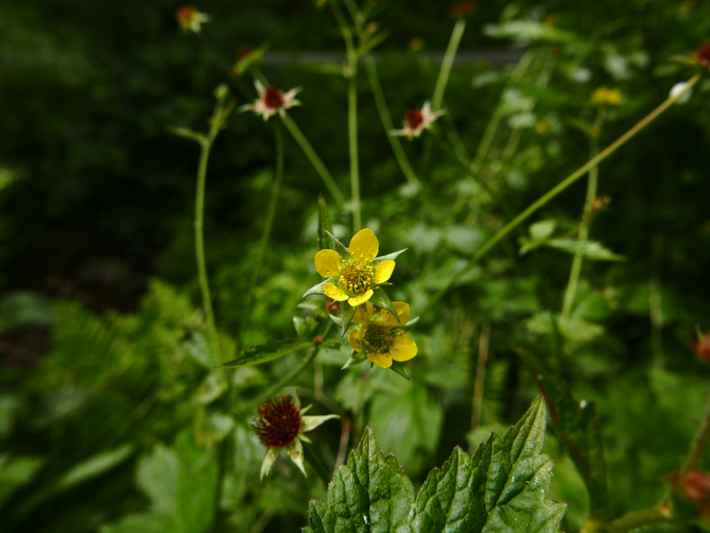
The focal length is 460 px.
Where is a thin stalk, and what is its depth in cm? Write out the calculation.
Pixel: (561, 188)
Edge pixels: (420, 313), (699, 76)
Apparent span = sqrt((699 - 420)^2 + (313 - 76)^2) = 366 px
Real span: about 8.9 cm
Distance = focal length * real span / apparent span = 460 * 8.9 / 366 = 11.2 cm
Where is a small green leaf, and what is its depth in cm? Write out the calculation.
Pixel: (575, 431)
Edge pixels: (524, 349), (609, 516)
Apparent span = sqrt((609 - 524)^2 + (516 - 349)^2) = 187 px
Real span: about 3.9 cm
Distance = focal length * real span / apparent span = 460 * 3.9 / 187 = 9.6 cm
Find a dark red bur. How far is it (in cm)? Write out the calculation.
Pixel: (278, 422)
Edge pixels: (271, 447), (285, 395)
Apparent span = sqrt((285 - 271)^2 + (447 - 395)^2) = 54 px
Real span: about 1.0 cm
Distance = focal length * real span / apparent span = 460 * 1.0 / 54 = 8.5 cm
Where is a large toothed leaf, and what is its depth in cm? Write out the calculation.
Pixel: (447, 489)
Edge pixels: (311, 506), (550, 476)
Apparent span = sqrt((550 - 311)^2 + (506 - 476)^2) = 241 px
Real span: about 4.3 cm
Distance = focal length * real span / apparent span = 460 * 4.3 / 241 = 8.2 cm
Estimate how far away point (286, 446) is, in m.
0.089
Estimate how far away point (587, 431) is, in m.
0.096
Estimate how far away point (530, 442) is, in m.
0.082
